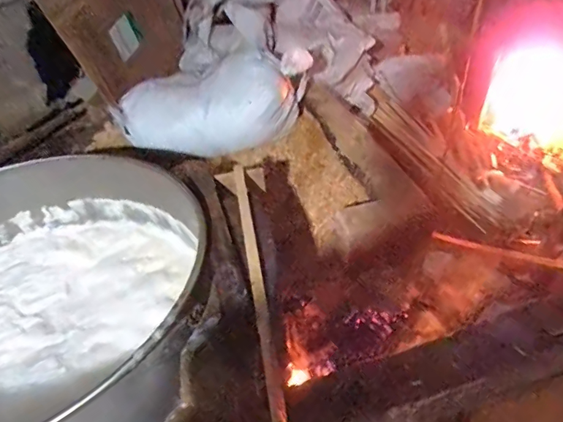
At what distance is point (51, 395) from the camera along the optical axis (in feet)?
3.723

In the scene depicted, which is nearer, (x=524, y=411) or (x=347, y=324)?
(x=524, y=411)

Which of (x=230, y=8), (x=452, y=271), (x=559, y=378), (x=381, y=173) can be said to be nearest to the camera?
(x=559, y=378)

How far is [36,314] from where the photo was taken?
125.9 cm

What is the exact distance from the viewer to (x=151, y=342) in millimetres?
838

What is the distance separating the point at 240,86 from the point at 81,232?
741 millimetres

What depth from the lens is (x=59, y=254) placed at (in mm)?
1467

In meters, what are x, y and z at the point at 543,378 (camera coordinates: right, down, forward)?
(0.618, 0.396, 1.041)

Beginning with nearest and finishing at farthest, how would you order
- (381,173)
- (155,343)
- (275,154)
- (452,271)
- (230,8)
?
(155,343) → (452,271) → (381,173) → (275,154) → (230,8)

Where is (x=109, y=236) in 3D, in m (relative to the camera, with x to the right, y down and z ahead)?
(-0.559, 0.084, 1.457)

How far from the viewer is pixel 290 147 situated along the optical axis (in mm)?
1741

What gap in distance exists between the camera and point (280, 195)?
1.772 m

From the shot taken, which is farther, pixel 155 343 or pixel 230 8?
pixel 230 8

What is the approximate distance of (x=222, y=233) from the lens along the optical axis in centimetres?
107.6

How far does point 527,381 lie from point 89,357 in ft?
3.568

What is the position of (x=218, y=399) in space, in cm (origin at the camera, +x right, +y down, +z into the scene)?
(-12.6, 37.8, 89.0)

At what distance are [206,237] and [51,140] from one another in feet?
3.405

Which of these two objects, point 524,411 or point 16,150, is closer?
point 524,411

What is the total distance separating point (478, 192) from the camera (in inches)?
89.09

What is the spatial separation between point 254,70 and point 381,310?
93.0 centimetres

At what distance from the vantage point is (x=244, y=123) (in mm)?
1659

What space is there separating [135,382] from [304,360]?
54.8 centimetres

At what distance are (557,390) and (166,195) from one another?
1.384m
